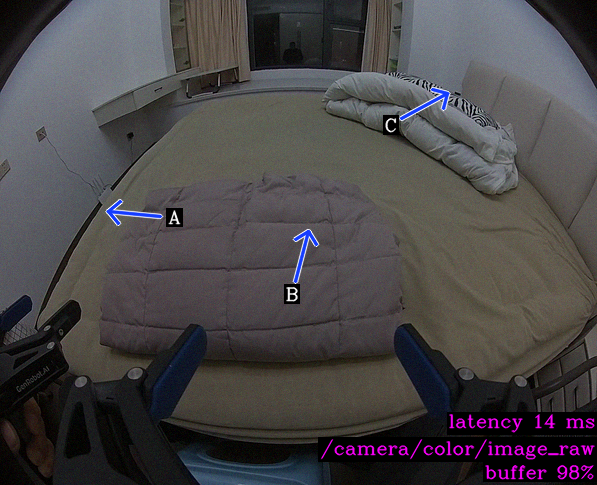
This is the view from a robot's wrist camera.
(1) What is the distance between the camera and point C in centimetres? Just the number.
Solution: 75.1
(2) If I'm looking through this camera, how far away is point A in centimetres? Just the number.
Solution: 53.3
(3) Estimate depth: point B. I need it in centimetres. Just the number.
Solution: 35.7
